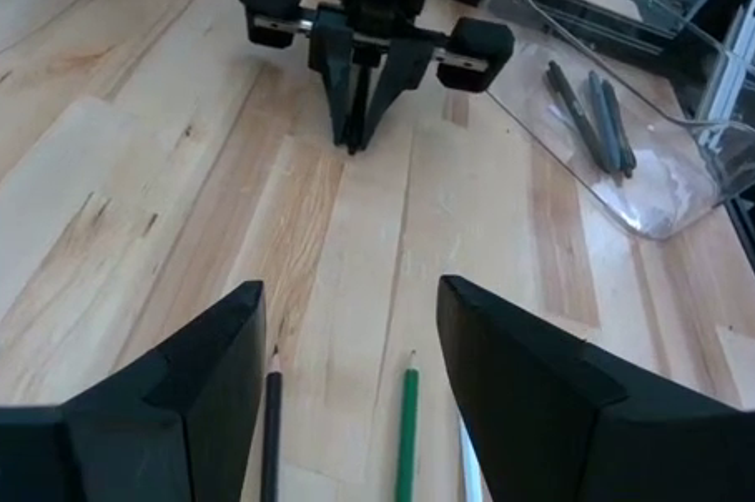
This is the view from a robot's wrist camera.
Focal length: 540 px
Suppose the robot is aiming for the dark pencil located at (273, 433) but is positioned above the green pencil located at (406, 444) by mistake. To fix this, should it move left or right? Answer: Left.
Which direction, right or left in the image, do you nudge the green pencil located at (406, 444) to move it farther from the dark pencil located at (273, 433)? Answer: Right.
